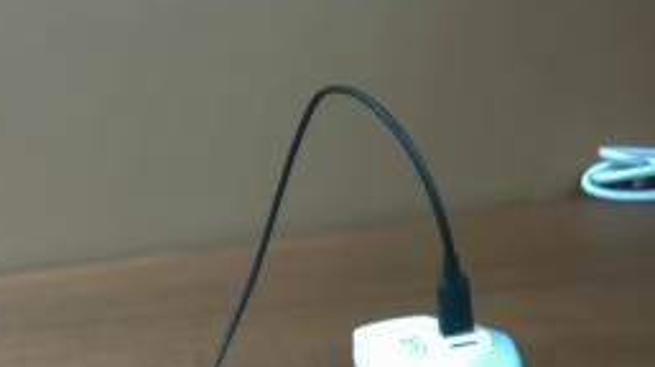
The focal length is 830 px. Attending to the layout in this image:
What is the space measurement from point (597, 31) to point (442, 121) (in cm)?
12.1

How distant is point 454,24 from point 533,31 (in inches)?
2.25

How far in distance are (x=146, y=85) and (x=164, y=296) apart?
0.150 m

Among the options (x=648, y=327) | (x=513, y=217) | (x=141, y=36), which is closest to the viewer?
(x=648, y=327)

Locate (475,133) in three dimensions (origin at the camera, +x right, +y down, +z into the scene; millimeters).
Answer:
(106, -35, 640)

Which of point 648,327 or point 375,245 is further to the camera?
point 375,245

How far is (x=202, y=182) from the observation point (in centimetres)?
61.4

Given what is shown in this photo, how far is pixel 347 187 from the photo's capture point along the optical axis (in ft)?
2.085

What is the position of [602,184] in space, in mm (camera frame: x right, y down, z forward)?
(201, 3, 652)

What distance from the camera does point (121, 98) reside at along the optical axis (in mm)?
581

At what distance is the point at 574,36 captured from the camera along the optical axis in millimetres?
627

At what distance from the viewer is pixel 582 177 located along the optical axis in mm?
660

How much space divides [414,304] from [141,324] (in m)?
0.171

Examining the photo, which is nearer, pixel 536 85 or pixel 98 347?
pixel 98 347

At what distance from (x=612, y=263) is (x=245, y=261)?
0.790 ft

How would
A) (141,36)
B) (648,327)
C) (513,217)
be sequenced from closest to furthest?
(648,327)
(141,36)
(513,217)

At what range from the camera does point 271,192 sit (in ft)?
2.054

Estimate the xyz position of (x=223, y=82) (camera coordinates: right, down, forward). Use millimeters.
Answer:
(-75, -70, 591)

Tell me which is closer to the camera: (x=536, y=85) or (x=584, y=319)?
(x=584, y=319)

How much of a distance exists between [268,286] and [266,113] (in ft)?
0.427

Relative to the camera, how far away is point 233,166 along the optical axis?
0.613 metres

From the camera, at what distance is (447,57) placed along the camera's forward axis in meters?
0.616

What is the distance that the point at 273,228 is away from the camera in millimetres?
637
